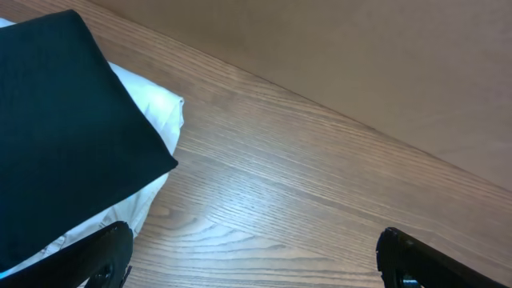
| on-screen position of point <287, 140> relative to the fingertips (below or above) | above |
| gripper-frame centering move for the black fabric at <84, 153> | 0.17 meters left, 0.05 meters down |
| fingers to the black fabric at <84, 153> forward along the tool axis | 0.15 meters |
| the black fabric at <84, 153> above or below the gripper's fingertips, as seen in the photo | above |
